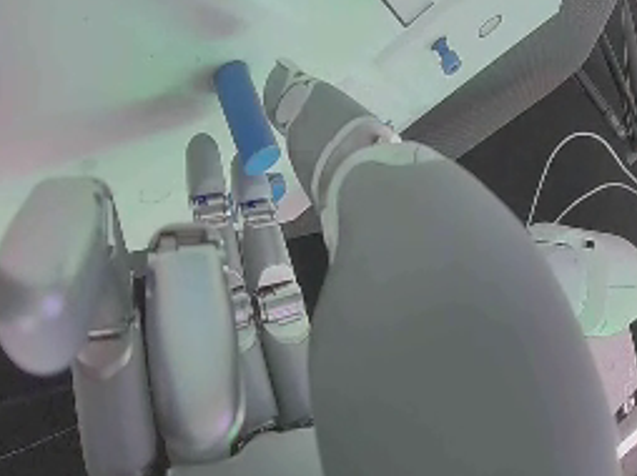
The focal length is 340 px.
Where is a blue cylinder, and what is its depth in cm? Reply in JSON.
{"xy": [259, 151], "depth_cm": 12.6}
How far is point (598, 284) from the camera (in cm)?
34.3
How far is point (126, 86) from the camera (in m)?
0.117
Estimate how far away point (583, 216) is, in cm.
67.4
